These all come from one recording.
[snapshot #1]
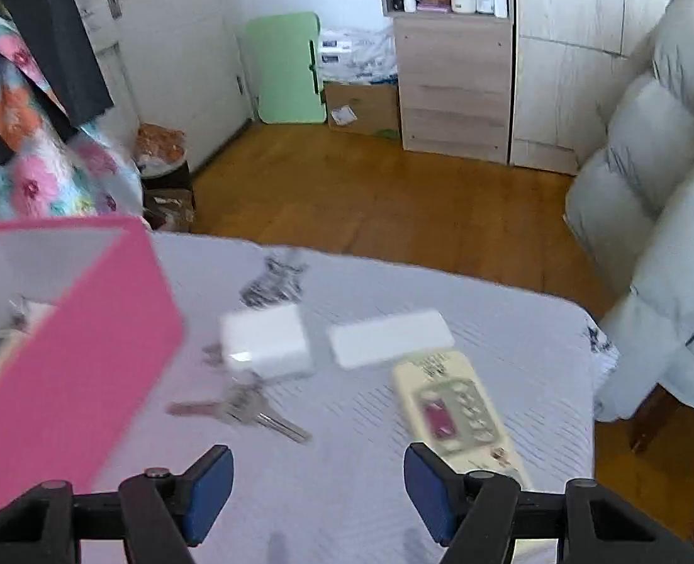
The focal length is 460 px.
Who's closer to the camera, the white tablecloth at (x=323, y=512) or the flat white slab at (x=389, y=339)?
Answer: The white tablecloth
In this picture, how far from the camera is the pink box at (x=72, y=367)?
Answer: About 23cm
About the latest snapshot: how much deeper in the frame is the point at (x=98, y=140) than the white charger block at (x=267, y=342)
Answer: About 75cm
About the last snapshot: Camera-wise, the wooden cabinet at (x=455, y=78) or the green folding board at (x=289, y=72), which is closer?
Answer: The wooden cabinet
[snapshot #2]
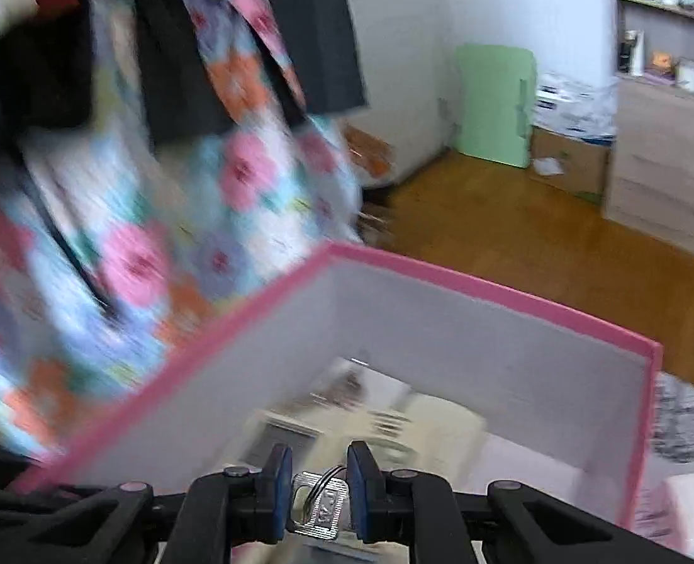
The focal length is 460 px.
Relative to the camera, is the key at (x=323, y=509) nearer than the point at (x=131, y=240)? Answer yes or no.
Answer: Yes
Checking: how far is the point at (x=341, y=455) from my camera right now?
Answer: About 24cm
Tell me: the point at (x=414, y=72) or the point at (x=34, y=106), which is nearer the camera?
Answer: The point at (x=34, y=106)
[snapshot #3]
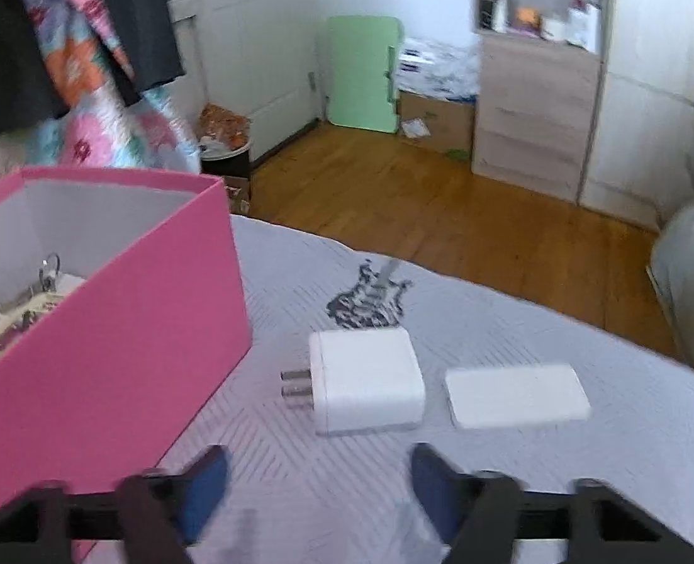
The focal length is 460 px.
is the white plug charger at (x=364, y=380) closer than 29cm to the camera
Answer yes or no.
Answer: Yes
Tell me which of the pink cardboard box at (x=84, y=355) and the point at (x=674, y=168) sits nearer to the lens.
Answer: The pink cardboard box at (x=84, y=355)
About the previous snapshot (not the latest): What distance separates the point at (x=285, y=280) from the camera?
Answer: About 27cm
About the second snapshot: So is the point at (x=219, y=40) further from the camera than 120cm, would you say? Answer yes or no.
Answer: No
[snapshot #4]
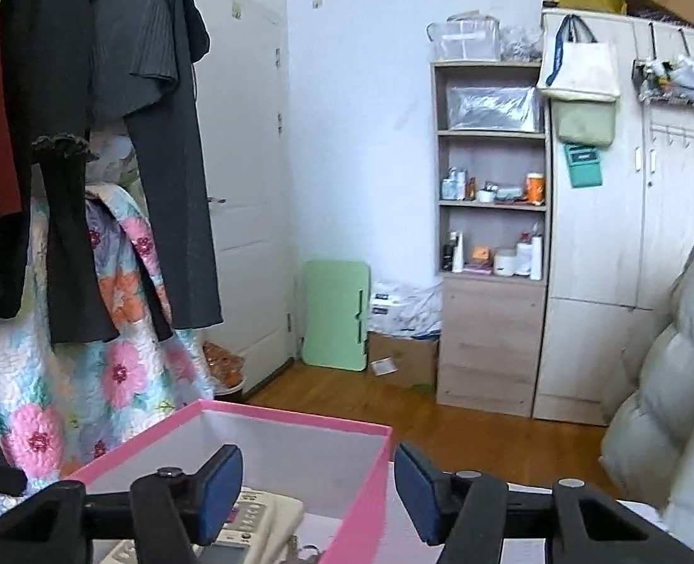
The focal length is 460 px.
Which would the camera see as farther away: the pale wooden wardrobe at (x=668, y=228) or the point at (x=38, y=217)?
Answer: The pale wooden wardrobe at (x=668, y=228)
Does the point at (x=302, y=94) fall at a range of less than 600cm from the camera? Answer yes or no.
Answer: Yes
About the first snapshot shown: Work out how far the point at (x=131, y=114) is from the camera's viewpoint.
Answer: About 158cm
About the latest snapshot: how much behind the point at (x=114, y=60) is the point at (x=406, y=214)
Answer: About 144cm
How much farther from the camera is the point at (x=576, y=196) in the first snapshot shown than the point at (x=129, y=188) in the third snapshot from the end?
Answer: 11cm
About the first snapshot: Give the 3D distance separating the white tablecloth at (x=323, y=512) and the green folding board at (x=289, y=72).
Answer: About 233cm
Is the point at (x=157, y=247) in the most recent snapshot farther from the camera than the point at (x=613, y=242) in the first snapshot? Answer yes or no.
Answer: Yes
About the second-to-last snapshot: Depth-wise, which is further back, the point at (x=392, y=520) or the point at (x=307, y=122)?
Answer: The point at (x=307, y=122)
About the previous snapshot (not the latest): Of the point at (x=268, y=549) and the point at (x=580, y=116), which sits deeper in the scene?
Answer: The point at (x=580, y=116)
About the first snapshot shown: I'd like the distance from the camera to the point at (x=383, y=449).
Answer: About 26cm
